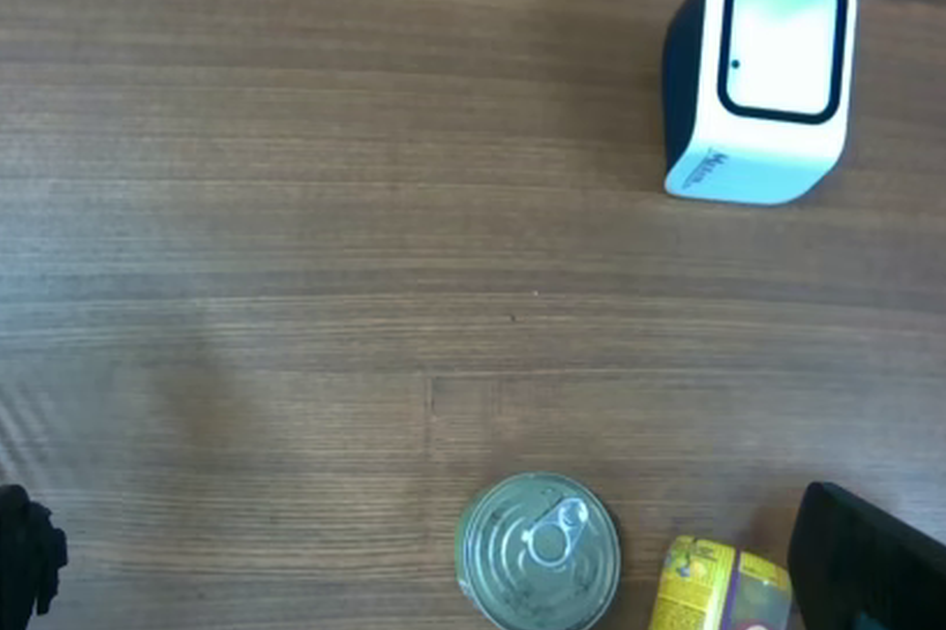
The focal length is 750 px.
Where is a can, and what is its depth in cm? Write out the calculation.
Pixel: (538, 557)
Edges: (455, 558), (619, 558)
Apparent size = 619 - 455 = 164 px
Physical size ~ 7.9 cm
Depth = focal length * physical size / apparent size = 750 * 7.9 / 164 = 36.1 cm
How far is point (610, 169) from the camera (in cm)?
45.4
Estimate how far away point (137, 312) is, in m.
0.39
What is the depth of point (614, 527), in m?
0.39
